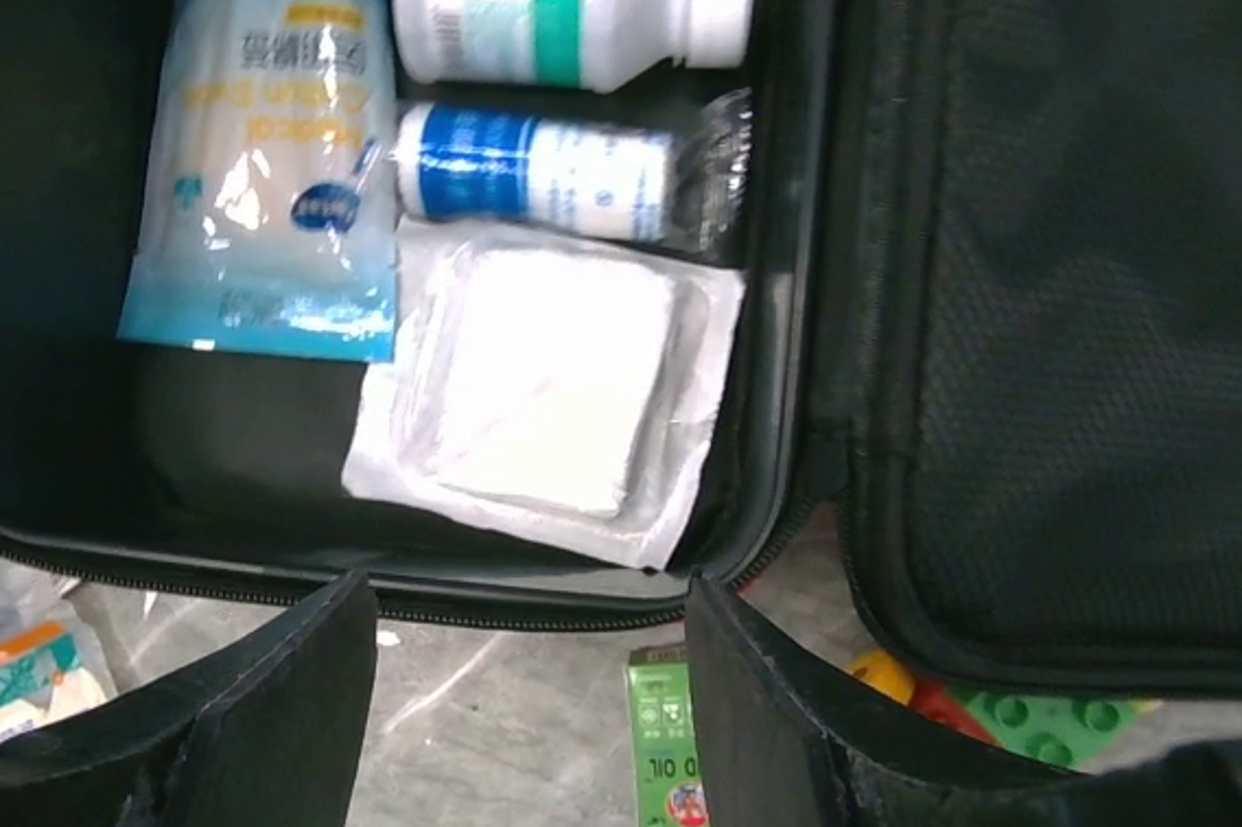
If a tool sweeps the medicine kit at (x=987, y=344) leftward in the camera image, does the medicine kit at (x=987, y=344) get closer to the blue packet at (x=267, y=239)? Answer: yes
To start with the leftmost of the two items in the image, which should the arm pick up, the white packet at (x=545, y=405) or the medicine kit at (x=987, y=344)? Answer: the white packet
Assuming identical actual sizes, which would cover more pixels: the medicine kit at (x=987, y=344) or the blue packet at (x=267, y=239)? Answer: the medicine kit
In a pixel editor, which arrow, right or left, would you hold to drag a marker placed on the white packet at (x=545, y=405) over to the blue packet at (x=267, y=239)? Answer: left
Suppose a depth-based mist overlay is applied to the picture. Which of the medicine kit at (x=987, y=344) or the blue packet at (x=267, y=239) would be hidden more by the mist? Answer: the blue packet
